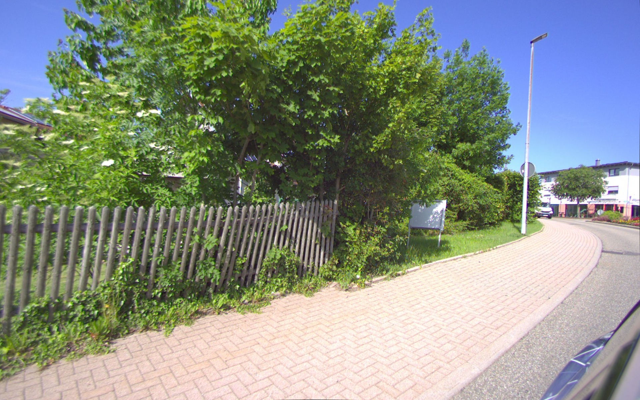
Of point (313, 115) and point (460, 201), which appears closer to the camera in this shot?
point (313, 115)

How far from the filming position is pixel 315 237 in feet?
16.2

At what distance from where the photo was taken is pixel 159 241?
364 cm

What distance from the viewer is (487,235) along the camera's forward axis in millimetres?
11391

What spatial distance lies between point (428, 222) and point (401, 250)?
1.50m

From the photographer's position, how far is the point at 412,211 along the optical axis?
7.88 meters

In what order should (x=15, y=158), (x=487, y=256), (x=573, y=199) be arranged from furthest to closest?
(x=573, y=199) > (x=487, y=256) > (x=15, y=158)

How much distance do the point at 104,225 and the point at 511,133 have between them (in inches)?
647

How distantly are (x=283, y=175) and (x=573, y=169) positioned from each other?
63.1 m

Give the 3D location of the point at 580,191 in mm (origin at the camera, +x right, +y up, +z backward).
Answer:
(41778, 724, -52170)

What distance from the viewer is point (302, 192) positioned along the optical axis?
5648 mm

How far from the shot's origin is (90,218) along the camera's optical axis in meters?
3.39

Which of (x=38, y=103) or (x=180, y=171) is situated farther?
(x=38, y=103)

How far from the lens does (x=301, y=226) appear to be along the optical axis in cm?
474

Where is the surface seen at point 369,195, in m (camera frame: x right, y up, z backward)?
(0.97, 0.01, -5.96)

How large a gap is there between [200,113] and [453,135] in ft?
45.4

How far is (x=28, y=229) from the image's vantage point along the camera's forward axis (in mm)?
2853

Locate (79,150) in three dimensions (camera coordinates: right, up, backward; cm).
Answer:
(-275, 51, -386)

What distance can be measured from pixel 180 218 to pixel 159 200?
74cm

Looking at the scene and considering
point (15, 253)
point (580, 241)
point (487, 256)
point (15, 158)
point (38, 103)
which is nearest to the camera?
point (15, 253)

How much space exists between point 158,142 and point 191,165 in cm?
40

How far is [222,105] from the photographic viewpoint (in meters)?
3.98

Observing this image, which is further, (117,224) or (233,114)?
(233,114)
